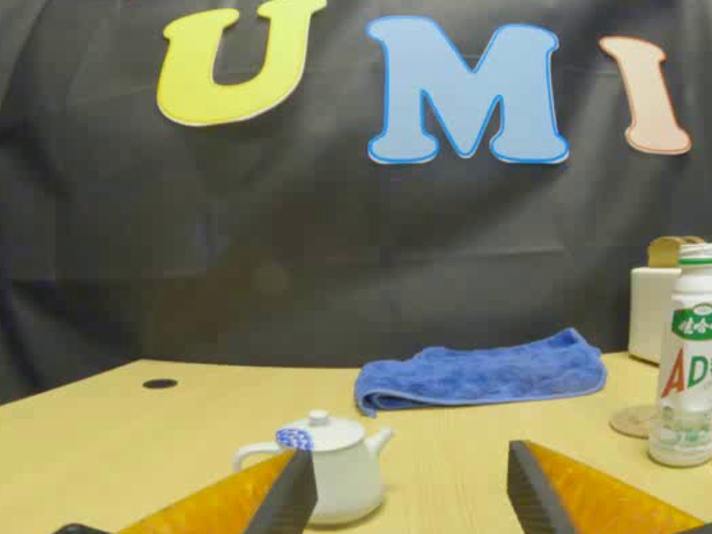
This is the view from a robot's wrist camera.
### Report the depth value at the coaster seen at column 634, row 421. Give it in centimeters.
36.6 centimeters

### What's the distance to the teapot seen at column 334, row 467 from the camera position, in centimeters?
25.1 centimeters

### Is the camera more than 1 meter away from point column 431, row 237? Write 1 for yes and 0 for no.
0

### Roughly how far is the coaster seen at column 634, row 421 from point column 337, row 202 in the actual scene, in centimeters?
57.5 centimeters

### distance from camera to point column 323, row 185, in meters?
0.727 meters

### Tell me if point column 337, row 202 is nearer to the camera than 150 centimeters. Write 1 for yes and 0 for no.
1

